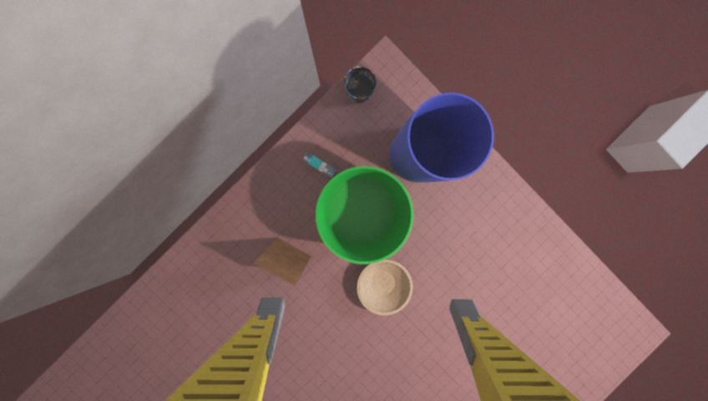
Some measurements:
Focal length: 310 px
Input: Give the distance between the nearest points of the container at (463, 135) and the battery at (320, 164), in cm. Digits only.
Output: 10.7
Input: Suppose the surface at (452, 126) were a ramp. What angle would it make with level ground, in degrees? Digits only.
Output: 89
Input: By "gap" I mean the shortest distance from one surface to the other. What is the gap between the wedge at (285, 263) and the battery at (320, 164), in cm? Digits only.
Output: 15.4
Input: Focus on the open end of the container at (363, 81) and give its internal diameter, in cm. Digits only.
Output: 5.6
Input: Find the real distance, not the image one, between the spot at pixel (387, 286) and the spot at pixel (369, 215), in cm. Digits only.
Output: 14.4
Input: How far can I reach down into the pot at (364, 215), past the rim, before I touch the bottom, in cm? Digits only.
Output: 11.7
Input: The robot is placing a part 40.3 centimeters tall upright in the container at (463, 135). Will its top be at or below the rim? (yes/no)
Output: no
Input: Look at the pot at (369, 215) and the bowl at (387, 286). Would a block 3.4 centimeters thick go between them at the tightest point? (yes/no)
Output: no
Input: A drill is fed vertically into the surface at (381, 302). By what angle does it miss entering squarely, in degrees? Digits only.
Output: 46
